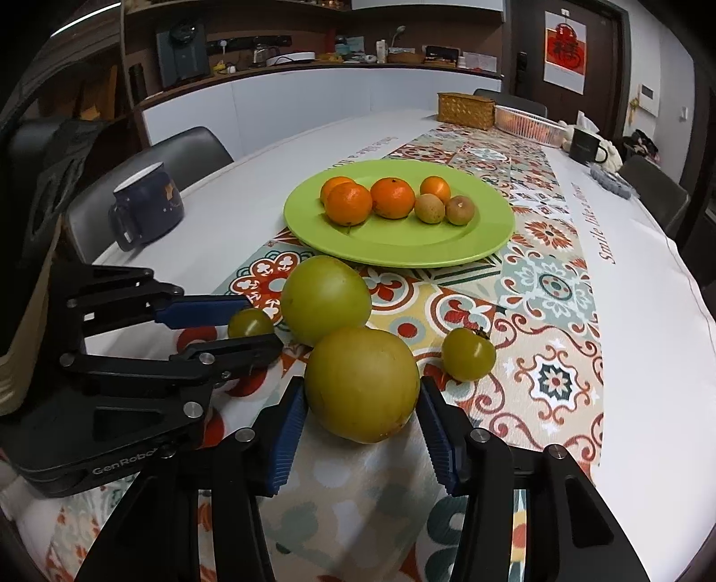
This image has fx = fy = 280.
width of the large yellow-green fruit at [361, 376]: 5 centimeters
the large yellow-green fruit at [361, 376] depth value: 10 centimeters
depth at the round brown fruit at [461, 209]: 22 centimeters
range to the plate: 20 centimeters
